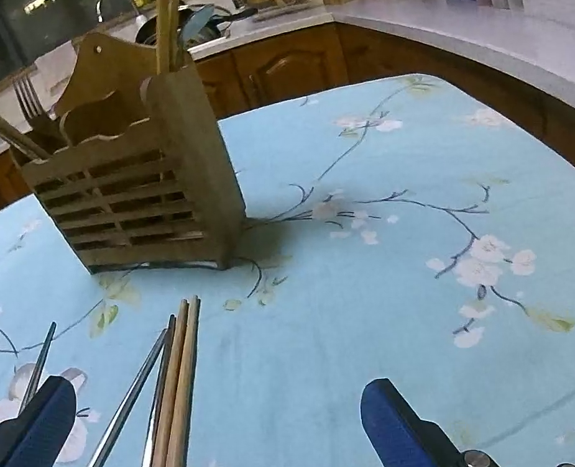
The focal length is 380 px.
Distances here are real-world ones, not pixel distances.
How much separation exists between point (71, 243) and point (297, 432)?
9.20 inches

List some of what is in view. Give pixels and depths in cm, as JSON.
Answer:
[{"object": "caddy", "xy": [140, 171], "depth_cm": 21.5}]

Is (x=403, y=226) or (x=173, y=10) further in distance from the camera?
(x=403, y=226)

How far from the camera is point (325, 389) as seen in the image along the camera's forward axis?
0.537 feet

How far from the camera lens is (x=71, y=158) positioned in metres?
0.217

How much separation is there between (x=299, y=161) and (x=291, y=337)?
197mm

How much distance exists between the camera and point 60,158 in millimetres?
218

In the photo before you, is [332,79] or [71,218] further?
[332,79]

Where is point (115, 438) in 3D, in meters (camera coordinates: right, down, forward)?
(-0.084, 0.104, 0.160)

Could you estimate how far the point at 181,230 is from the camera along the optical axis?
0.240m

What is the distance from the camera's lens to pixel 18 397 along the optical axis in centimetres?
19.2

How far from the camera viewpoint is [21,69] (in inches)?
59.98

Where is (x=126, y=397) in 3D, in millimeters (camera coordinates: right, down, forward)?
(-86, 89, 181)

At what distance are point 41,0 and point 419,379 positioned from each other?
7.124ft

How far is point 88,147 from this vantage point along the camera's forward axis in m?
0.209

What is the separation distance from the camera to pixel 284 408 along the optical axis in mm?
160

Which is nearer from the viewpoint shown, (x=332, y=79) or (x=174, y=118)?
(x=174, y=118)

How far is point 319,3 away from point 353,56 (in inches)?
19.81
